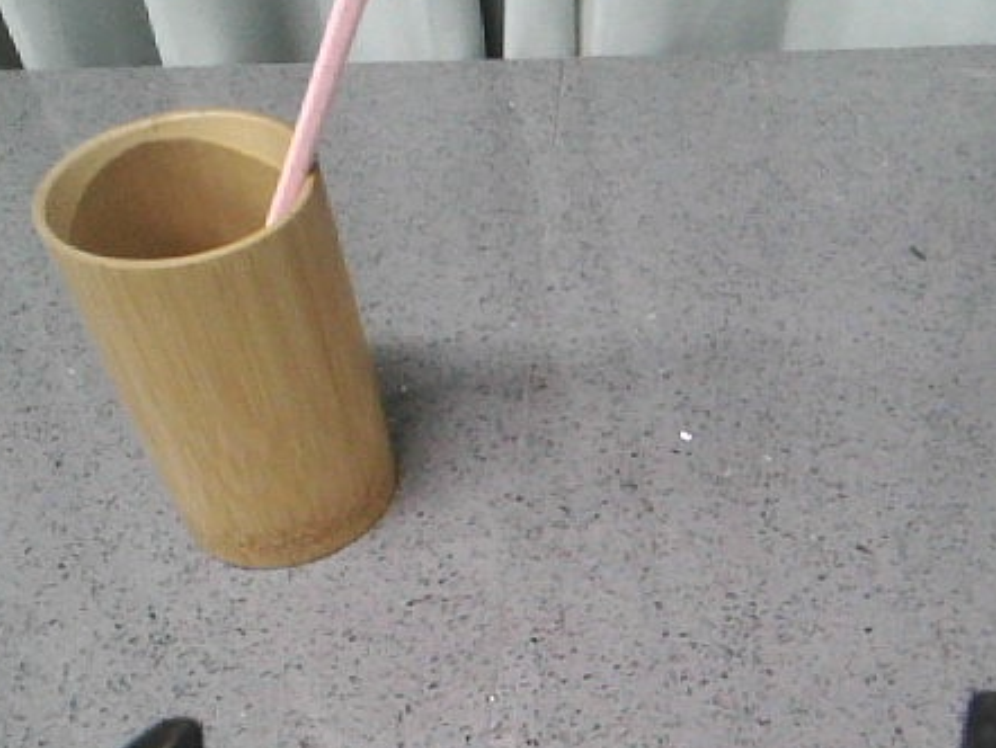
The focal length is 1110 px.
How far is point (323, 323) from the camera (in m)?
0.326
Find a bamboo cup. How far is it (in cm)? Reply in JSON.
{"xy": [219, 318], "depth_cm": 30.2}
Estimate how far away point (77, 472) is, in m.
0.422
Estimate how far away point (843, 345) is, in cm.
45.1
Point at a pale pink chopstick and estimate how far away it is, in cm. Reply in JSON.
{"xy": [330, 73], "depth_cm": 29.5}
